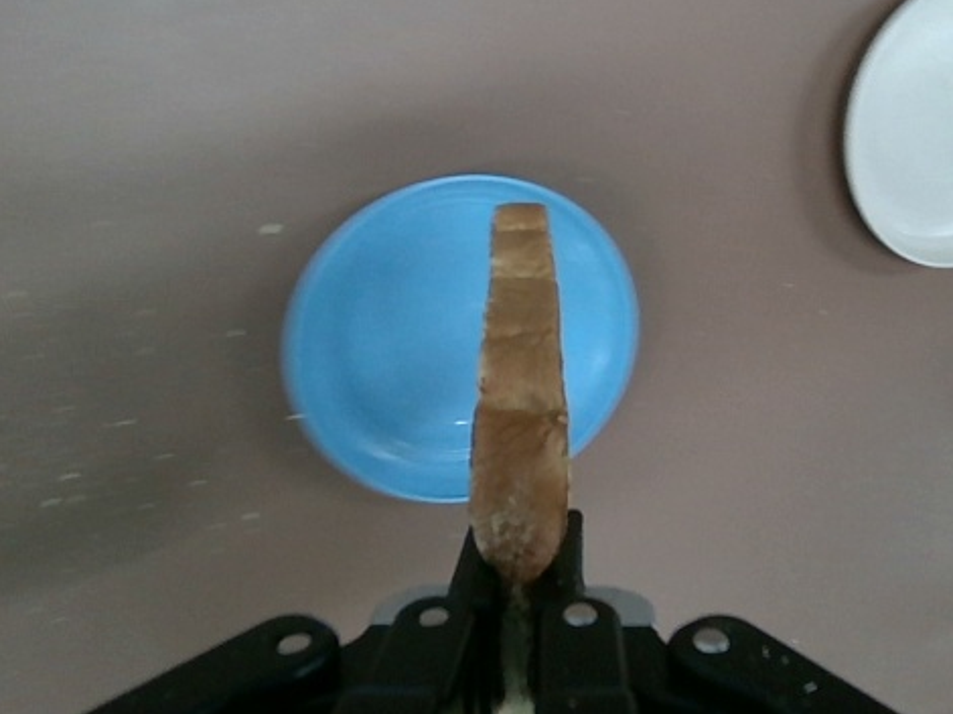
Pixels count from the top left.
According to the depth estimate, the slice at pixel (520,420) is 13.0 cm from the camera.
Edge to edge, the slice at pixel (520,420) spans 1.5 cm.
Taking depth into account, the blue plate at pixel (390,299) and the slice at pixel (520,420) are 32.9 cm apart.
